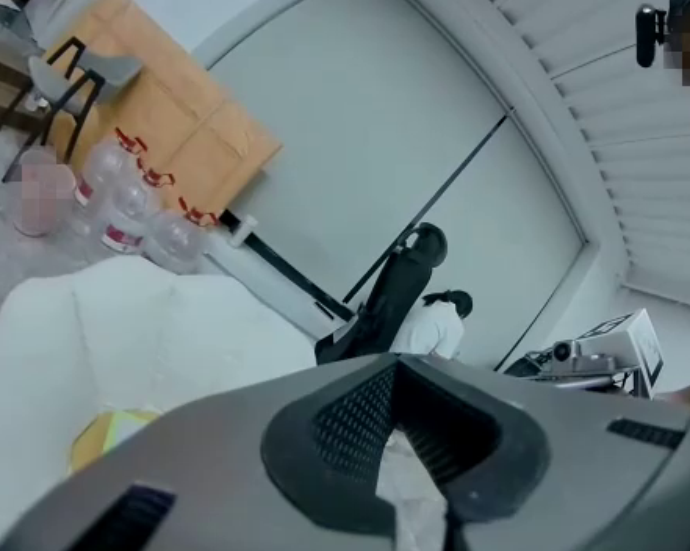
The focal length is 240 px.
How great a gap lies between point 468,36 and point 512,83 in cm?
50.5

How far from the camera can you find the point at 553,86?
1015mm

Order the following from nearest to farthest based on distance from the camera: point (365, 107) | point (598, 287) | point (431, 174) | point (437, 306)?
1. point (437, 306)
2. point (365, 107)
3. point (431, 174)
4. point (598, 287)

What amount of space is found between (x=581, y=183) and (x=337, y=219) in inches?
85.05

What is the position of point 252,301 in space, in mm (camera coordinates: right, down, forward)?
(-242, 70, 625)

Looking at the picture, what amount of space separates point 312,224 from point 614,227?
3.02 m

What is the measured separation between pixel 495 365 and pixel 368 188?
6.723ft

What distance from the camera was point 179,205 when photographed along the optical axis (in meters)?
0.91

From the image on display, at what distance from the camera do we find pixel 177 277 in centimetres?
54.7

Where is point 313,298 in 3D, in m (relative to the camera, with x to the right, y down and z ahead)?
(-0.205, 0.149, 1.574)

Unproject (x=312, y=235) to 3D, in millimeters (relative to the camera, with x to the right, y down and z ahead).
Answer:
(-206, -243, 1458)

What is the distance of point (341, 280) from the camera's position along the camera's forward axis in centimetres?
155.8

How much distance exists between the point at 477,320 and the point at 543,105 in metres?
1.88

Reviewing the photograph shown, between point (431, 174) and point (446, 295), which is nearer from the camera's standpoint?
point (446, 295)

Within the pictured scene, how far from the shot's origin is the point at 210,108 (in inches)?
38.55

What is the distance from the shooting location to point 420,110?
1.29 metres

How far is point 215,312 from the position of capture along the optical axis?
1.825ft

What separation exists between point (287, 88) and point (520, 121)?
1827 mm

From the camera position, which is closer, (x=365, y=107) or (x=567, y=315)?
(x=365, y=107)

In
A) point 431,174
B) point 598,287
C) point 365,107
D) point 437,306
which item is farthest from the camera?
point 598,287

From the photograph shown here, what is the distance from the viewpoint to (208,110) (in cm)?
98.1

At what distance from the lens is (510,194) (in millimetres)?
1518
